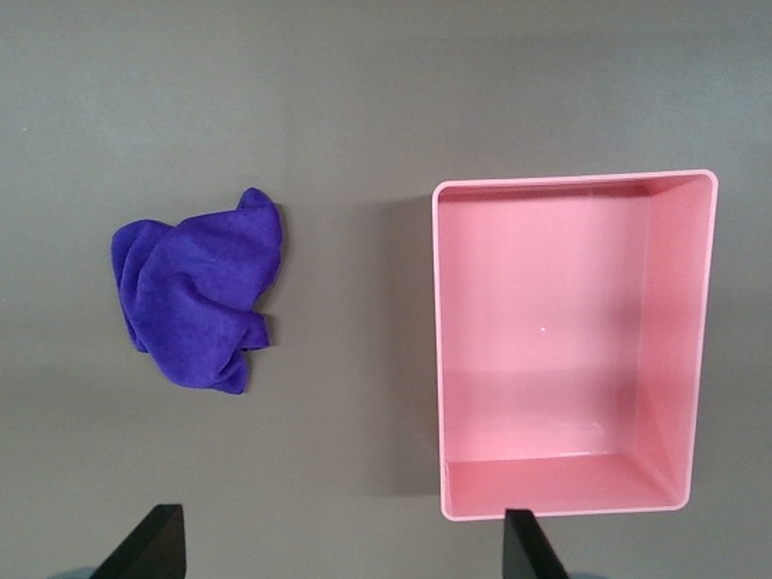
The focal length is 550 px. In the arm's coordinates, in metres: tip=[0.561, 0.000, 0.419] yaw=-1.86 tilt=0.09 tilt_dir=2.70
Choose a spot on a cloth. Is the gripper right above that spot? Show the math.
Cloth: at (193, 278)
Where the gripper would land: (376, 297)
Offset right in the picture: about -0.184 m
Offset up in the picture: about 0.026 m
Picture right, in the arm's axes = (cos(yaw), sin(yaw)) = (cos(-1.86), sin(-1.86)) = (-0.285, -0.958)
Picture up, in the arm's axes = (-sin(yaw), cos(yaw)) = (0.958, -0.285)
Move = offset right * picture right + offset up * picture up = -0.184 * (-0.285, -0.958) + 0.026 * (0.958, -0.285) = (0.077, 0.169) m
New position = tip + move = (0.561, 0.000) + (0.077, 0.169) = (0.638, 0.169) m
Distance to move = sqrt(0.077^2 + 0.169^2) = 0.186 m
Lined up (within 0.02 m)? 0.186 >= 0.02, so no
